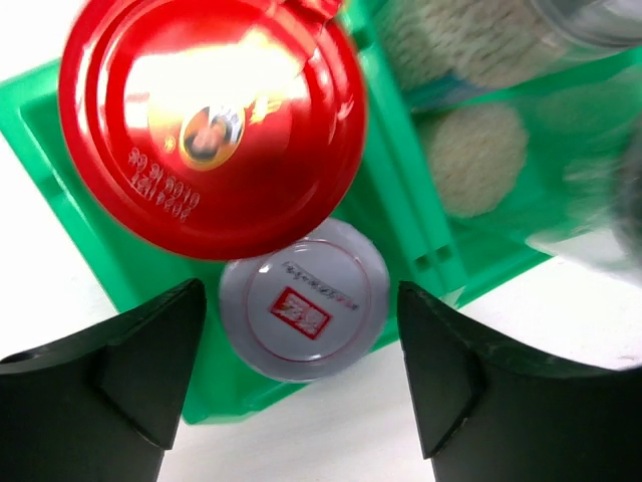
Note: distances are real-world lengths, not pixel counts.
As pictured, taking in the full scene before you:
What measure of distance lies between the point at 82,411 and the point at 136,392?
16 mm

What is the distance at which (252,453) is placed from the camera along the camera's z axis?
0.841ft

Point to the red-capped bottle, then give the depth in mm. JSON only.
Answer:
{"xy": [211, 127], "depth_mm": 85}

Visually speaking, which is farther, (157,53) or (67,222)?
(67,222)

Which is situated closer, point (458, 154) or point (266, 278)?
point (266, 278)

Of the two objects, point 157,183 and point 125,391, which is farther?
point 157,183

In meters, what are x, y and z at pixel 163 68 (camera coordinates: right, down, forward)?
(-0.031, -0.036, 0.081)

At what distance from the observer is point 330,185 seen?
9.3cm

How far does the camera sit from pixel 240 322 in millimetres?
131

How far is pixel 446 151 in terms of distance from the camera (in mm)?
196

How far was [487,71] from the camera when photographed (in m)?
0.122

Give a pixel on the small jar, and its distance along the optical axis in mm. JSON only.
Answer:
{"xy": [304, 313], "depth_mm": 132}

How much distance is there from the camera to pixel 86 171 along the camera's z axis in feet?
0.275

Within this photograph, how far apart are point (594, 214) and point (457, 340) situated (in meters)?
0.056

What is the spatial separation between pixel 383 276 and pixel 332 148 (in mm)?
57

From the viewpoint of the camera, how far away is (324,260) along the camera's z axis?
131 mm

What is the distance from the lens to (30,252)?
8.32 inches

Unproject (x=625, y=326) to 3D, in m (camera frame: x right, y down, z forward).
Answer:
(0.227, 0.060, 0.284)

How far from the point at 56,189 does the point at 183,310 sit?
0.070m
